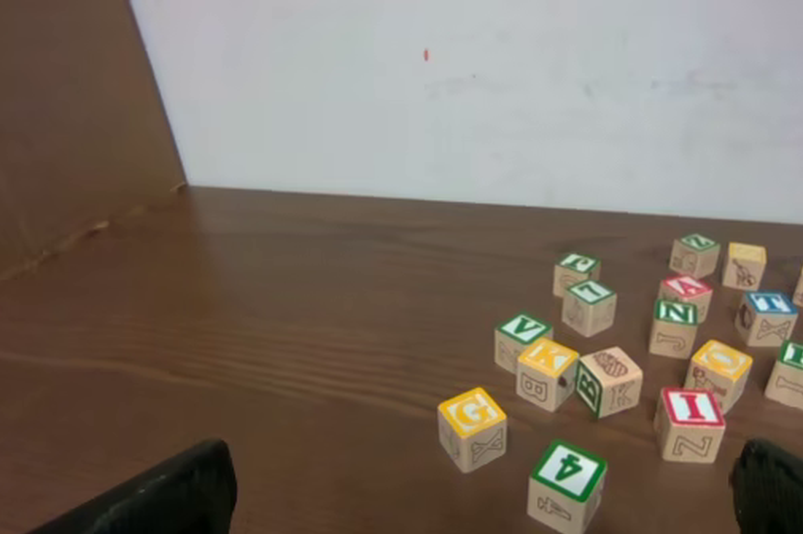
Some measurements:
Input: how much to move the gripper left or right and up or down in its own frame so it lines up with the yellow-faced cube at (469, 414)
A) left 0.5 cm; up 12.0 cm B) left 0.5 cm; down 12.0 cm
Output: B
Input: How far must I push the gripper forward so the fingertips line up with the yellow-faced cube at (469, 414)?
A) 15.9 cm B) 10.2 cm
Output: A
